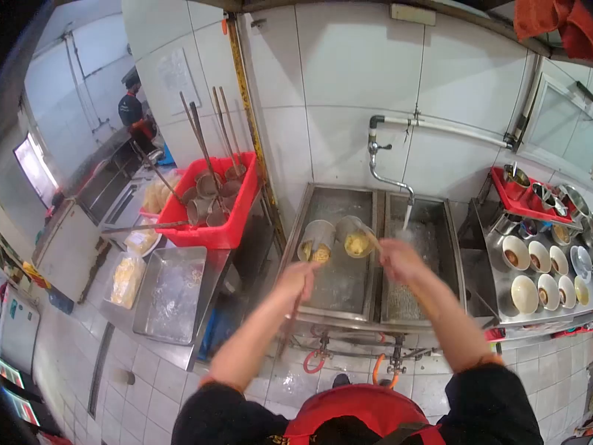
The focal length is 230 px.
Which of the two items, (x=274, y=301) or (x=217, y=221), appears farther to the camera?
(x=217, y=221)

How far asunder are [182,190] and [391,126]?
34.78 inches

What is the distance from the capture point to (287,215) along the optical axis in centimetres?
122.7

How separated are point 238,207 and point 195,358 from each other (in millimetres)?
533

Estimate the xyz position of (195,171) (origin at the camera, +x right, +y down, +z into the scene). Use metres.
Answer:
(-0.482, -0.241, 0.989)

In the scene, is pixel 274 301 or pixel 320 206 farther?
pixel 320 206

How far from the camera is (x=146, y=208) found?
3.180 ft

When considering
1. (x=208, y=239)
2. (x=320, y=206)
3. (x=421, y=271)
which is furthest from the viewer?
(x=320, y=206)

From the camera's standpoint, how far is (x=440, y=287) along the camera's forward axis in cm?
33.4

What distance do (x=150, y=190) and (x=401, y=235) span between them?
1.156 m

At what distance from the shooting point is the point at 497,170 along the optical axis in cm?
64.0

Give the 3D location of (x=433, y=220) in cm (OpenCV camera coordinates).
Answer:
(60.0, -1.2, 87.1)

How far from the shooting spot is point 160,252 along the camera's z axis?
0.840m

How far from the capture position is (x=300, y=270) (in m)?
0.459

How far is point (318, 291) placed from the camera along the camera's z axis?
76.8 cm

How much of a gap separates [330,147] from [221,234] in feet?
1.768

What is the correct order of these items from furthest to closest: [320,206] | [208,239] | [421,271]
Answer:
[320,206], [208,239], [421,271]

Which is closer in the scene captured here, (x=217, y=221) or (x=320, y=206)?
(x=217, y=221)

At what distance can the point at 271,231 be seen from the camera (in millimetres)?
1216

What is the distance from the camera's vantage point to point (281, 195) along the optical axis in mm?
1159

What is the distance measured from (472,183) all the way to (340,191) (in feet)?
2.034

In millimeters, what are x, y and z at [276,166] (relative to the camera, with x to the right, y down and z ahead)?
(-95, -256, 1029)

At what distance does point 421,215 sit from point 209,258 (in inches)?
34.42
